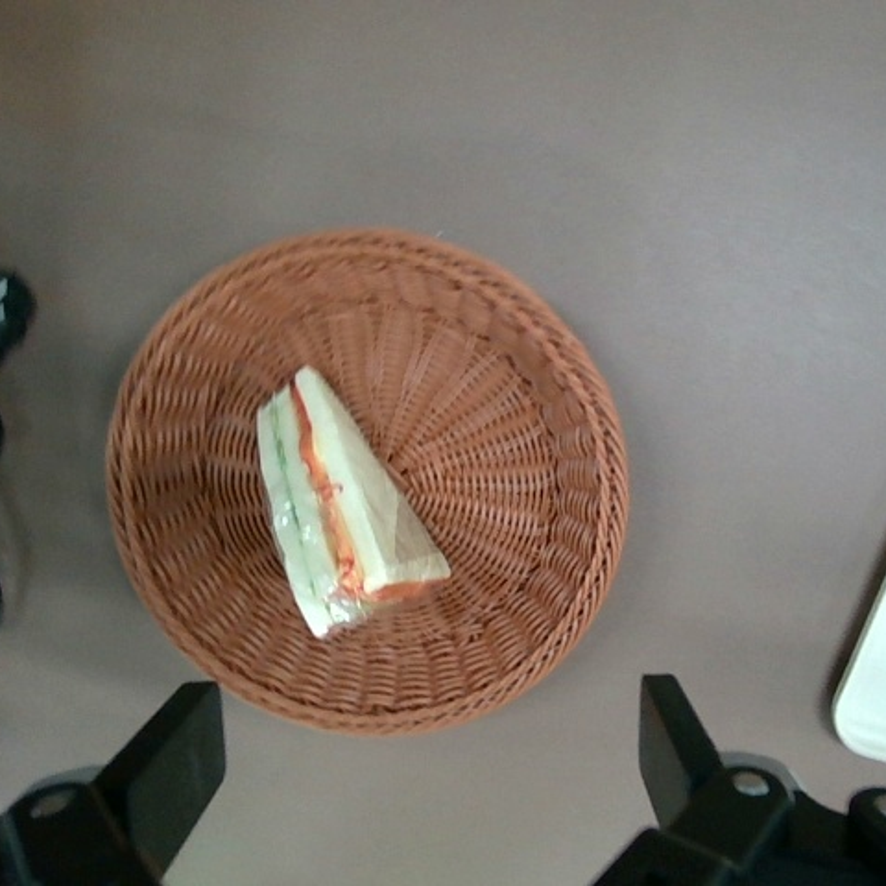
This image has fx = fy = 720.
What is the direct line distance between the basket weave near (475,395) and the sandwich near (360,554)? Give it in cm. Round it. approx. 13 centimeters
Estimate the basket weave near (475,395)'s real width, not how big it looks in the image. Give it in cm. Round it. approx. 29 centimeters
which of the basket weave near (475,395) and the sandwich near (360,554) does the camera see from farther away the basket weave
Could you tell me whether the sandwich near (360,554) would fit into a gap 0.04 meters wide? no
